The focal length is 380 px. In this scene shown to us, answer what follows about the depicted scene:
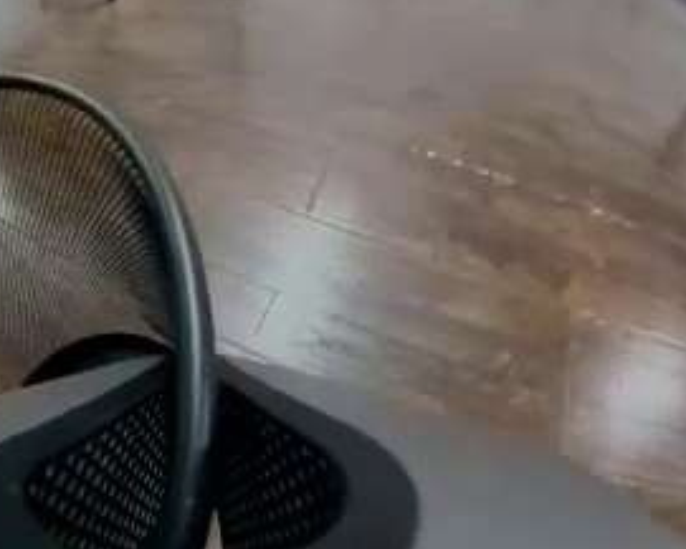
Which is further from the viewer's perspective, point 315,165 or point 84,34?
point 84,34

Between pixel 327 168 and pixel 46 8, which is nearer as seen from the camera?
pixel 327 168

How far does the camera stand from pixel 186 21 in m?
0.595

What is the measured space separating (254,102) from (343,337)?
353 mm

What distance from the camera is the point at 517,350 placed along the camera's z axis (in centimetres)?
40.7

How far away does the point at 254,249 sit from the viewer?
399mm

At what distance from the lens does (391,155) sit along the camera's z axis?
49.6cm

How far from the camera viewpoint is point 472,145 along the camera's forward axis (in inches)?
20.97

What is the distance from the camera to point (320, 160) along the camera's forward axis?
1.550 ft

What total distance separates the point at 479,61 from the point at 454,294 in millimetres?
475

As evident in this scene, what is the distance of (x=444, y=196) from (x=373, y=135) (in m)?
0.125

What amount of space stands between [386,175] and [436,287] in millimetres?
151

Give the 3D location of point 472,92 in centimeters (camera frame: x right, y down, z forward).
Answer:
(22.4, -28.1, 59.6)

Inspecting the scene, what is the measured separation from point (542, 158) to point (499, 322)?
0.276 meters

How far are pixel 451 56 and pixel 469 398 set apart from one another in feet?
1.853

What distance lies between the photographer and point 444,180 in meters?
0.492

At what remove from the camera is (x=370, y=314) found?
1.292 ft

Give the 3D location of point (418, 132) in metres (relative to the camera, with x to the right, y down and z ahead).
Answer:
(0.113, -0.191, 0.526)

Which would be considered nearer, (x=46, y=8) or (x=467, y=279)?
(x=467, y=279)

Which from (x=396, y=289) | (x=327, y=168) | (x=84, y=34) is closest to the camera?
(x=396, y=289)

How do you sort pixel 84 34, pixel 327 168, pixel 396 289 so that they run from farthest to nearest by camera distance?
pixel 84 34
pixel 327 168
pixel 396 289

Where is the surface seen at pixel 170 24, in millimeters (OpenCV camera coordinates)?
(-312, -489, 583)

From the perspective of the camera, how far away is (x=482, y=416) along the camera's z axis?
37.2cm
